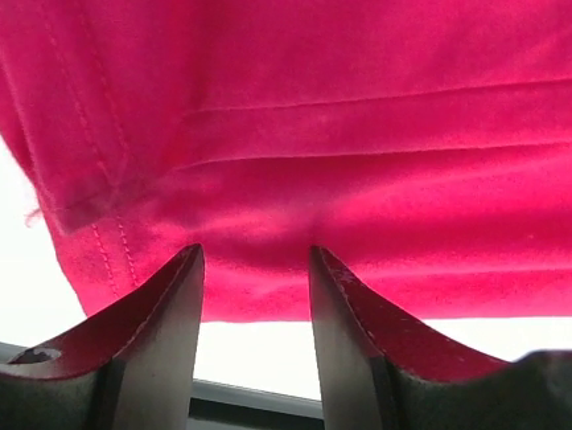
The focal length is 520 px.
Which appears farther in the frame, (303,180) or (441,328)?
(441,328)

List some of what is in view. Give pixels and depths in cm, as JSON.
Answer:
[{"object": "shirt", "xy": [362, 29], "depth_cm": 10.5}]

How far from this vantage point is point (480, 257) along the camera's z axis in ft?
0.479

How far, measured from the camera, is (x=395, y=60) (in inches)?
4.29

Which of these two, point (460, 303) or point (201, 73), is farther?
point (460, 303)

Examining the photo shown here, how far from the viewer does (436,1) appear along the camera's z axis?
100mm

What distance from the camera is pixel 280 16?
4.08 inches

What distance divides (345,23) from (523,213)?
0.073 m

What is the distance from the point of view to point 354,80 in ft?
0.370

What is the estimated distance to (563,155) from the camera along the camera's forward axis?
0.413 feet

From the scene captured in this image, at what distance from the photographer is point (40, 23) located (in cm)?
9.6

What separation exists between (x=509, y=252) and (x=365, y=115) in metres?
0.059

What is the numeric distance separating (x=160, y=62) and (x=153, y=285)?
4.7 centimetres

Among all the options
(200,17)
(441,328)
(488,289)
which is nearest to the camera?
(200,17)

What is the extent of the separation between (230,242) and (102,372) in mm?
91

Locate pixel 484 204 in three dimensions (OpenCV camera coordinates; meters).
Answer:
(0.051, -0.003, 0.140)

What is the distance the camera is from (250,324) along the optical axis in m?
0.201

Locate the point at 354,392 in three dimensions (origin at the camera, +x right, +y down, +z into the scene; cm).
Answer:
(1.0, 2.6, 7.8)
